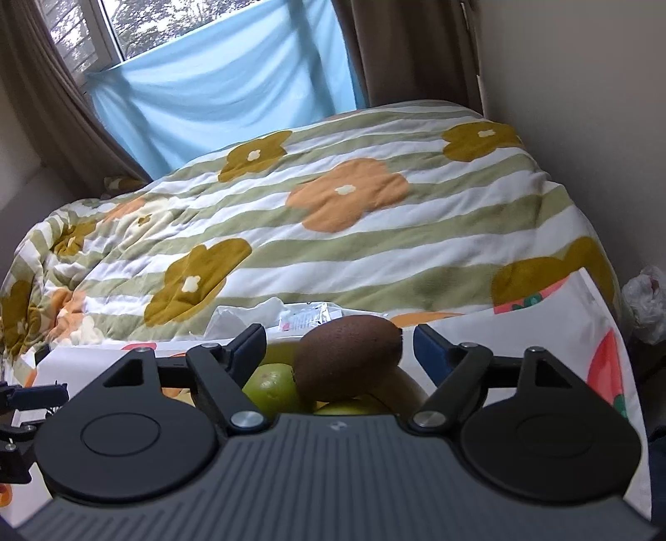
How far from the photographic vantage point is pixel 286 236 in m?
0.654

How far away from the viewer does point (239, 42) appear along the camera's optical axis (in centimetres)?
108.6

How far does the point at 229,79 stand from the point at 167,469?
151.7cm

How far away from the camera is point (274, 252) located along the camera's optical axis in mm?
628

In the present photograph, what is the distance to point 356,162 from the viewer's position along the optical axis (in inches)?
31.65

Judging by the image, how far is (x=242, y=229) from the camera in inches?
28.40

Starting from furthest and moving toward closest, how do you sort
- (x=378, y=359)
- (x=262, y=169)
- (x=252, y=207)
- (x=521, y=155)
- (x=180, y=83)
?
(x=180, y=83) → (x=262, y=169) → (x=252, y=207) → (x=521, y=155) → (x=378, y=359)

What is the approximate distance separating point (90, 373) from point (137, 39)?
5.011ft

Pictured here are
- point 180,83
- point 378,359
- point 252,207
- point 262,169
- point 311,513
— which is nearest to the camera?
point 311,513

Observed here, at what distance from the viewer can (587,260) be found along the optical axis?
14.79 inches

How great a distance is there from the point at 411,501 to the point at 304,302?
19.56 inches

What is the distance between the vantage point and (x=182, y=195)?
1.004 meters

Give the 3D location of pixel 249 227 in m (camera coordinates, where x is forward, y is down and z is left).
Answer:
(0.720, -0.071, 0.208)

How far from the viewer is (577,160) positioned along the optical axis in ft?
2.027

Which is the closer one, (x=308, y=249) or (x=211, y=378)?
(x=211, y=378)

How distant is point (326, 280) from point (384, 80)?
0.969m

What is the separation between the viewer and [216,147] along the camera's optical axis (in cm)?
141.2

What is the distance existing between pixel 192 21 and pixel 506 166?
1396mm

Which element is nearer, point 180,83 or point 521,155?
point 521,155

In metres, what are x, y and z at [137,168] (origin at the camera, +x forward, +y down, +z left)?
(1.401, -0.486, 1.094)

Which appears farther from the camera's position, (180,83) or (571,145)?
(180,83)

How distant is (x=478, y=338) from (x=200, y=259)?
25.79 inches

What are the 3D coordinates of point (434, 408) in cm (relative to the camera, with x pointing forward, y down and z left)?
(6.1, 3.4, -2.2)
